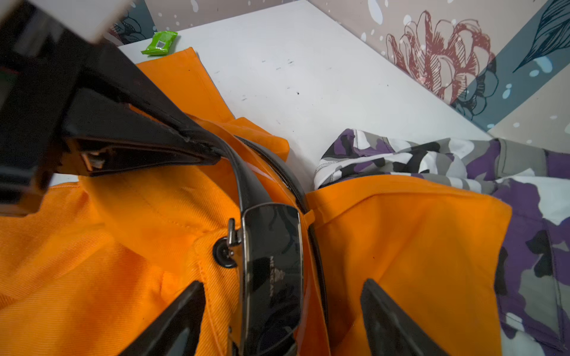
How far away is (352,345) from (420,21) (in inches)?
22.95

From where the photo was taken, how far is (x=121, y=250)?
191 millimetres

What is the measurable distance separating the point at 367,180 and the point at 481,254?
0.124m

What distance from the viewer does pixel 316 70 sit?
0.453 metres

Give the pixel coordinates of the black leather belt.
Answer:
(243,182)

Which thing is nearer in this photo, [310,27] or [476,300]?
[476,300]

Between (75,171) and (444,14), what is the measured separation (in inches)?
24.17

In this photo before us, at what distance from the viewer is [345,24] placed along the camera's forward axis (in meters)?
0.589

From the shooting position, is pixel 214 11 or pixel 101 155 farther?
pixel 214 11

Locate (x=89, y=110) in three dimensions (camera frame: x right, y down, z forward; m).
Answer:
(-0.085, -0.027, 0.087)

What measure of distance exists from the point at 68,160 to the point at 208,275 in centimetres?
9.3

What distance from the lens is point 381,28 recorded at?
0.512 m

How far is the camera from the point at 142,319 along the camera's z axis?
0.181 meters

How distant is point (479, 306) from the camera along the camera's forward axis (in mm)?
173

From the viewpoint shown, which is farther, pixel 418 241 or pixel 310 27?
pixel 310 27

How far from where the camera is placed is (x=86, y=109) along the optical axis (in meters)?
0.087

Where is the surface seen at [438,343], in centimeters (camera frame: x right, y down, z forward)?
(11.8, 12.0, 15.2)

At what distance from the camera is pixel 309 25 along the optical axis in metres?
0.549

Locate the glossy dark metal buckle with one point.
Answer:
(272, 271)
